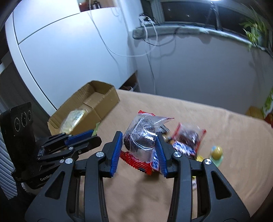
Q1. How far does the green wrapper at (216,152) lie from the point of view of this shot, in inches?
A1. 6.5 in.

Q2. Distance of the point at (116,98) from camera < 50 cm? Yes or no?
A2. Yes.

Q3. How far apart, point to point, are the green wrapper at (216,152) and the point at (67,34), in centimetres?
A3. 62.4 cm.

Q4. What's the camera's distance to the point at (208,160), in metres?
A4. 0.063 m.

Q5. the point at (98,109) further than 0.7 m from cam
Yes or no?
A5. No.

